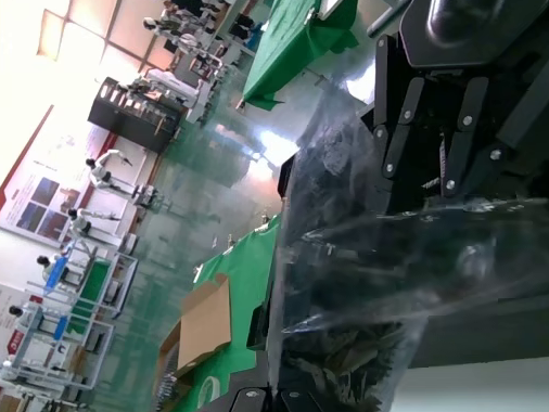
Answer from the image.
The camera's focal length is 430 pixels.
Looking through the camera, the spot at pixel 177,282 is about 169 in away.
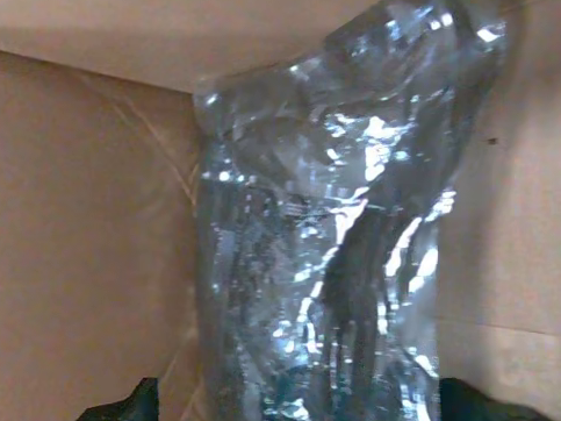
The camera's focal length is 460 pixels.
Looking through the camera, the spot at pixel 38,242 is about 8 in away.
